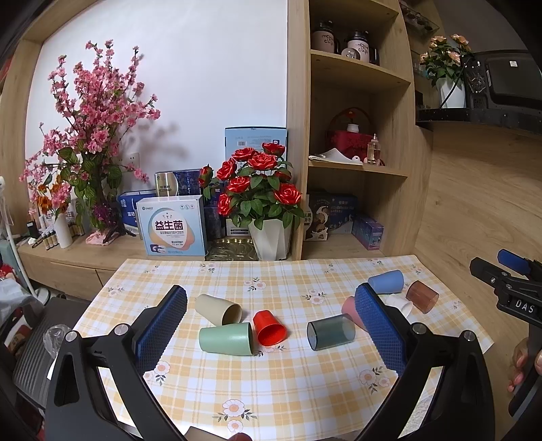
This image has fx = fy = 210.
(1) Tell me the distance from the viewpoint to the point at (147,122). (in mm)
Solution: It's roughly 850 millimetres from the lens.
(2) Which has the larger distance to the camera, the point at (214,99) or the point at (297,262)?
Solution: the point at (214,99)
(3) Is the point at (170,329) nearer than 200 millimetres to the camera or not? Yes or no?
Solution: yes
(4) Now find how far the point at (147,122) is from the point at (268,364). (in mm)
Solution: The distance is about 1139 millimetres.
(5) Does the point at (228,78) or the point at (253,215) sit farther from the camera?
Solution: The point at (228,78) sits farther back.
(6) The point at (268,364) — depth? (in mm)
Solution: About 361 millimetres from the camera.
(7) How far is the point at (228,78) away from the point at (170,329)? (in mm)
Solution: roughly 1054 millimetres
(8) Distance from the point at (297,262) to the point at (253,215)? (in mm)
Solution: I'd say 231 millimetres.
